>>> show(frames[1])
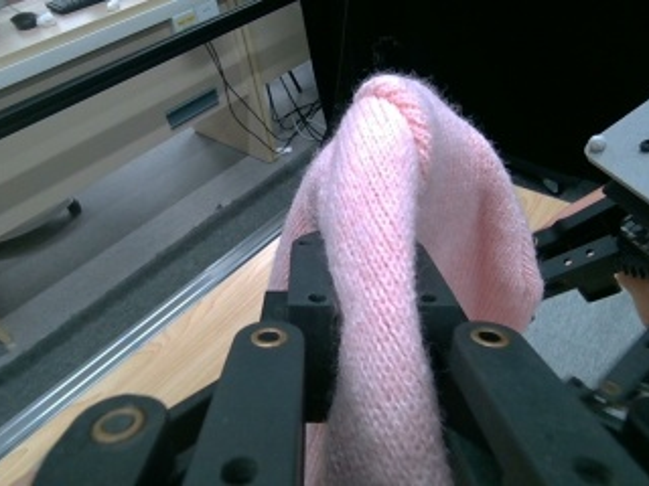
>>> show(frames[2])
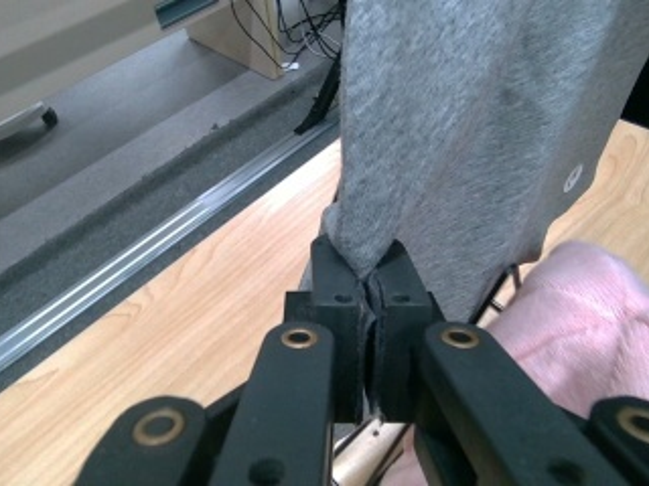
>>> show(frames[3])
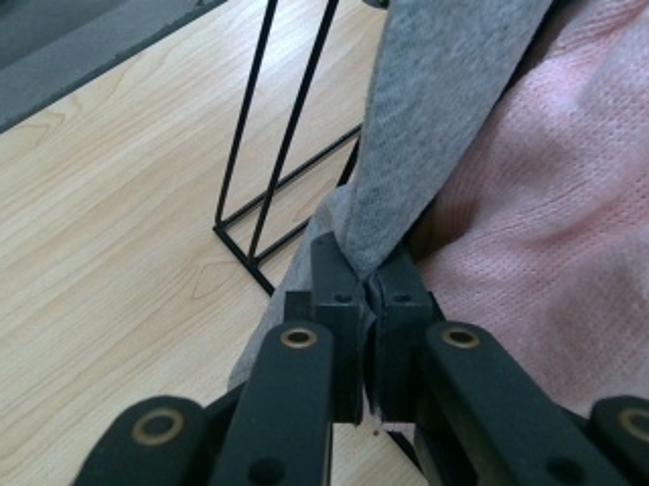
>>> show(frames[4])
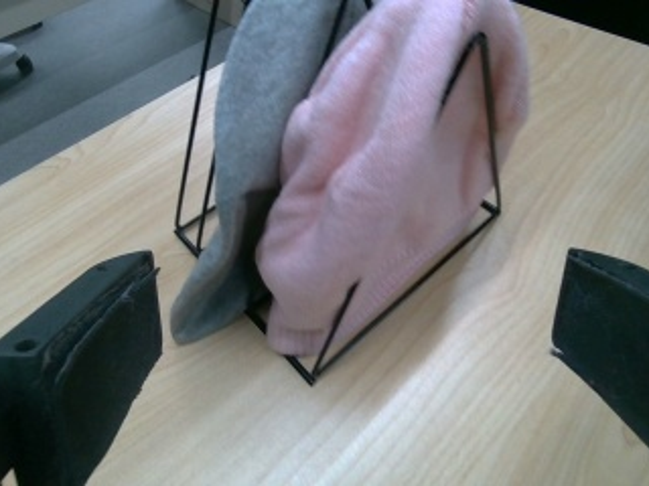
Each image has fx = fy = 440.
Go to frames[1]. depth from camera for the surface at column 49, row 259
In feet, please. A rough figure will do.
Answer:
The depth is 5 ft.
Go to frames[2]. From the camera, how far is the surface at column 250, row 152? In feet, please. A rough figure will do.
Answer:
Close to 5 ft.
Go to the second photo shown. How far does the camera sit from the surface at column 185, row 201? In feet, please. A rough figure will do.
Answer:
Maybe 4 ft.
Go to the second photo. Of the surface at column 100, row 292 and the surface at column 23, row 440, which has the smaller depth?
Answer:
The surface at column 23, row 440 is the nearer one.
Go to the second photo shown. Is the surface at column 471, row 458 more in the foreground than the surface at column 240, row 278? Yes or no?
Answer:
yes
